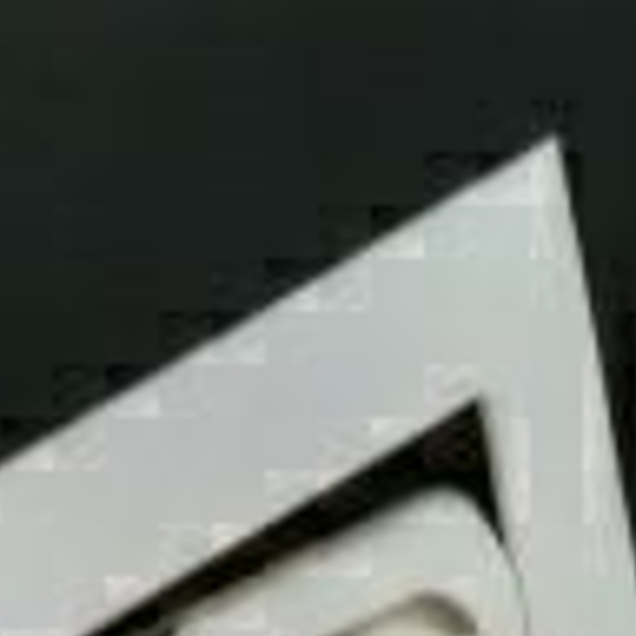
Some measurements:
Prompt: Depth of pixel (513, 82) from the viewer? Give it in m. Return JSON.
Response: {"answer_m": 0.214}

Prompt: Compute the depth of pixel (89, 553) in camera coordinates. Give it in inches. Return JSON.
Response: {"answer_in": 7.6}

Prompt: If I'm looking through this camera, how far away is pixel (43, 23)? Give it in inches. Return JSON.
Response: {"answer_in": 8.6}

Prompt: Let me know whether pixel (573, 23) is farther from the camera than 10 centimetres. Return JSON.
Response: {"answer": true}

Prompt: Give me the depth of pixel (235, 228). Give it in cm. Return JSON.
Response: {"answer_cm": 21.8}

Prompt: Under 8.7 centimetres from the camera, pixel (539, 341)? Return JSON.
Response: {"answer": false}

